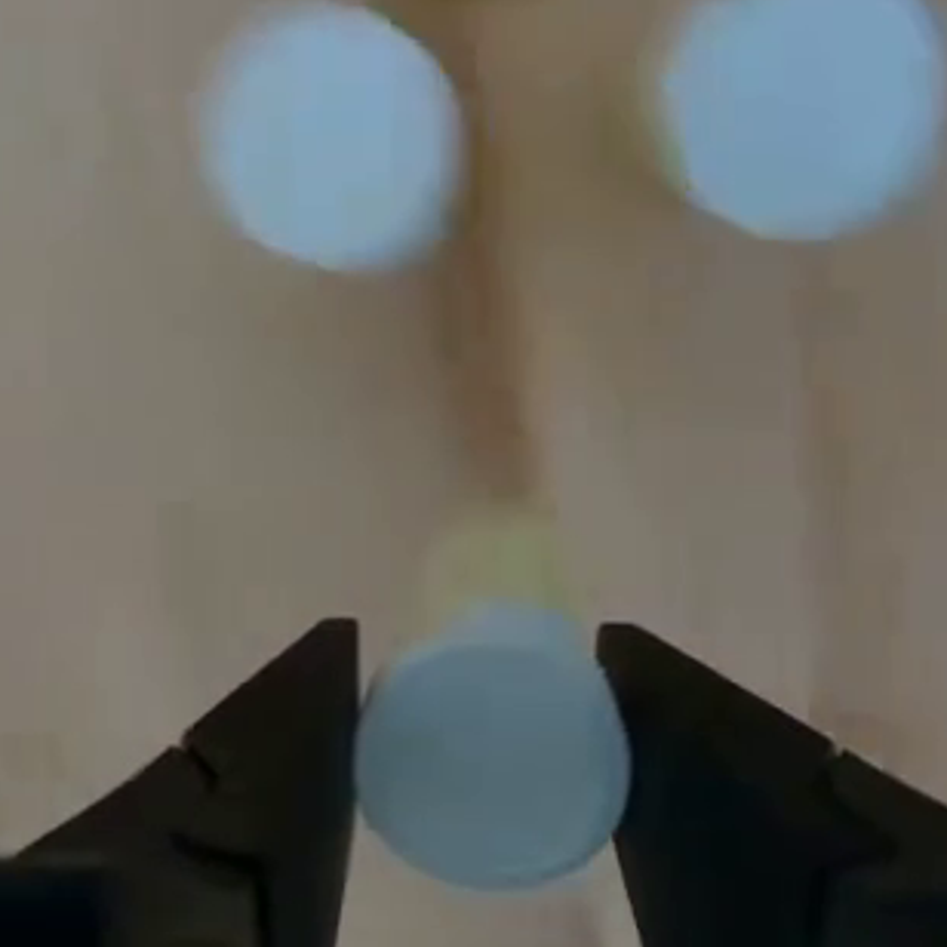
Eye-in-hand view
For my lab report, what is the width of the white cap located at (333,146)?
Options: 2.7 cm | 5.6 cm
2.7 cm

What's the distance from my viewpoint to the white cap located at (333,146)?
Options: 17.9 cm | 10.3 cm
10.3 cm

